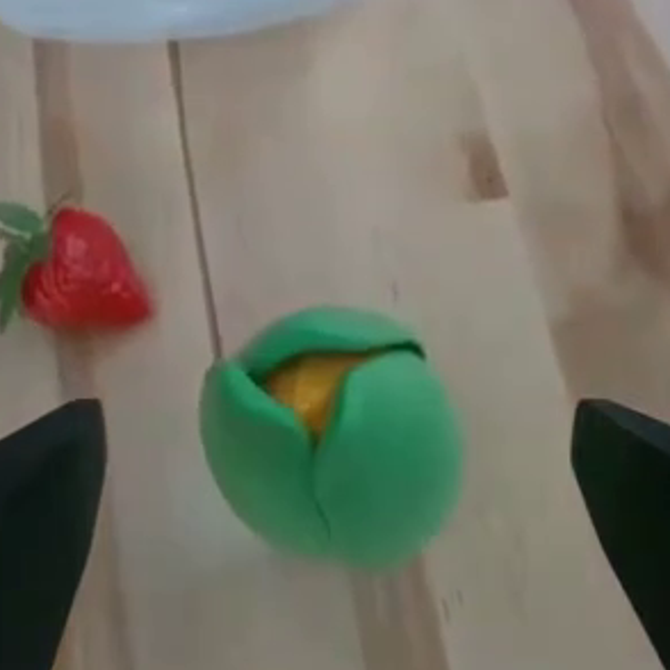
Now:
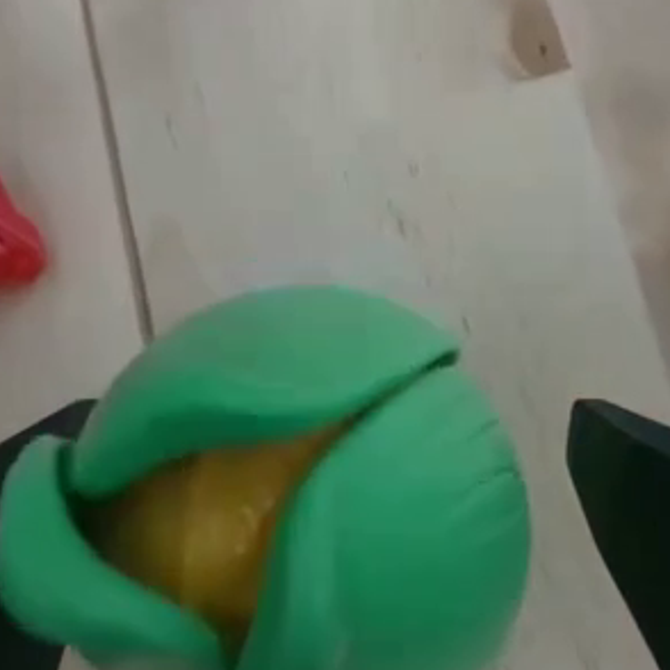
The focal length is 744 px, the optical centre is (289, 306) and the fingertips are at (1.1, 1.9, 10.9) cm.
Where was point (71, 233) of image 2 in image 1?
[168, 291]
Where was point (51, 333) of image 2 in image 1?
[147, 361]
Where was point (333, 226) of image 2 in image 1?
[347, 291]
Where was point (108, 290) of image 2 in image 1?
[191, 330]
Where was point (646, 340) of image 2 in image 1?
[555, 374]
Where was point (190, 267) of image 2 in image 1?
[249, 314]
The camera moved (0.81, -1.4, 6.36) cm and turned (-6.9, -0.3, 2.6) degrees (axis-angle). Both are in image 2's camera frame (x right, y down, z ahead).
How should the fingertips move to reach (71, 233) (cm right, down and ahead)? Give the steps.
Same point in image 1: (168, 291)
Lens distortion: small
With the camera's turn undone = (168, 291) rotated by (6.9, 0.3, -2.6) degrees = (168, 206)
Parallax in x = 168 − 71 = 97 px
Pixels from centre = 168 − 289 = -121 px
Depth = (focal length × move right − pixels from centre × move ahead) / parallax = (744 × 0.81 − (-121) × 6.36) / 97 = (602.64 − (-769.56)) / 97 = 1372.2 / 97 = 14.1 cm
Right of the camera = (x − centre x) × depth / focal length = (71 − 289) × 14.1 / 744 = -4.1 cm
Down from the camera = (y − centre y) × depth / focal length = (233 − 306) × 14.1 / 744 = -1.4 cm
Offset = (right, down, depth) − fingertips = (-4.1, -1.4, 14.1) − (1.1, 1.9, 10.9) = (-5.2, -3.3, 3.2) cm
Would the fingertips close on that exact spot? no
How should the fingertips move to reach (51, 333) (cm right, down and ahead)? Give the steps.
Same point in image 1: (147, 361)
Lens distortion: small
With the camera's turn undone = (147, 361) rotated by (6.9, 0.3, -2.6) degrees = (152, 278)
Parallax in x = 152 − 51 = 101 px
Pixels from centre = 152 − 289 = -137 px
Depth = (focal length × move right − pixels from centre × move ahead) / parallax = (744 × 0.81 − (-137) × 6.36) / 101 = (602.64 − (-871.32)) / 101 = 1473.96 / 101 = 14.6 cm
Right of the camera = (x − centre x) × depth / focal length = (51 − 289) × 14.6 / 744 = -4.7 cm
Down from the camera = (y − centre y) × depth / focal length = (333 − 306) × 14.6 / 744 = 0.5 cm
Offset = (right, down, depth) − fingertips = (-4.7, 0.5, 14.6) − (1.1, 1.9, 10.9) = (-5.8, -1.4, 3.7) cm
Would the fingertips close on that exact spot? no
